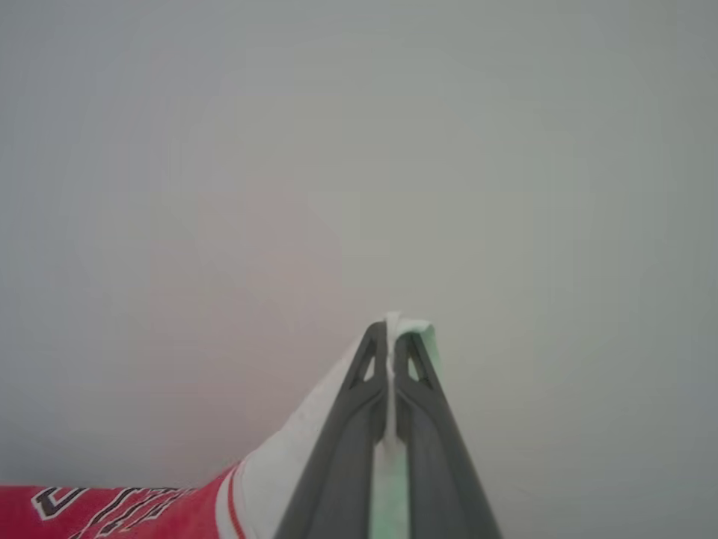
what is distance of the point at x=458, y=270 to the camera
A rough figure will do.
198 mm
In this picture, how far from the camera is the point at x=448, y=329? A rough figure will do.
212 mm
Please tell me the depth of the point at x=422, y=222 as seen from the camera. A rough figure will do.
197 mm
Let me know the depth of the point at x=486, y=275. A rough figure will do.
194 mm
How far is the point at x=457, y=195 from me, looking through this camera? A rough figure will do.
190 mm
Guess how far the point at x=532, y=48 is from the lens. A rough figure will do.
208 mm
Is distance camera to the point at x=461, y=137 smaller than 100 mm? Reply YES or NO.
NO
